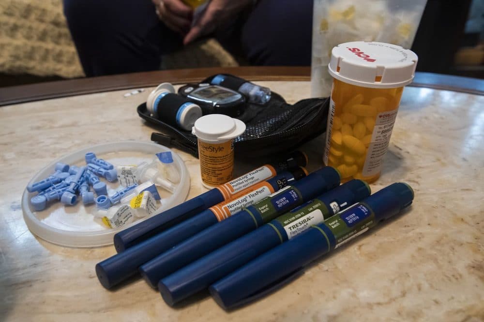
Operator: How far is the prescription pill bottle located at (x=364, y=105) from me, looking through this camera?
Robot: ~37.3 cm
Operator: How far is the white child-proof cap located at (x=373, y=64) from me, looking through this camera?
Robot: ~35.3 cm
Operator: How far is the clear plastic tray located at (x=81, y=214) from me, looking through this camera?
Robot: ~38.7 cm
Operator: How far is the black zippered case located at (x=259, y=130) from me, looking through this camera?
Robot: ~42.5 cm
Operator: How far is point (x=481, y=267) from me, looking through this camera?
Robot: ~33.8 cm
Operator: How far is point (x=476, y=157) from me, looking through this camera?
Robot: ~45.1 cm
